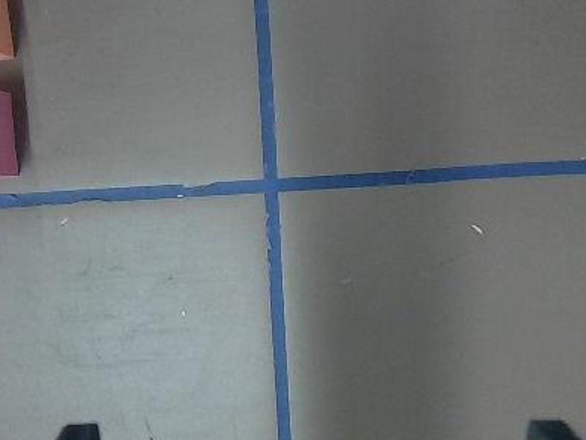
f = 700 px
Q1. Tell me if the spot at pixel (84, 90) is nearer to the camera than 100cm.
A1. yes

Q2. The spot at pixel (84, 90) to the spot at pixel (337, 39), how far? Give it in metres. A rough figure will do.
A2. ~0.18m

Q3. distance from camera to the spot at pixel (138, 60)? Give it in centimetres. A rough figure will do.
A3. 50cm from the camera.

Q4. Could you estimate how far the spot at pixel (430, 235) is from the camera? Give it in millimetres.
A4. The depth is 516mm.

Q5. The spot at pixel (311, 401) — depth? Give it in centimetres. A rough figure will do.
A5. Close to 53cm.

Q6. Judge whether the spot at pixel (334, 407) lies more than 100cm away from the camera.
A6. no

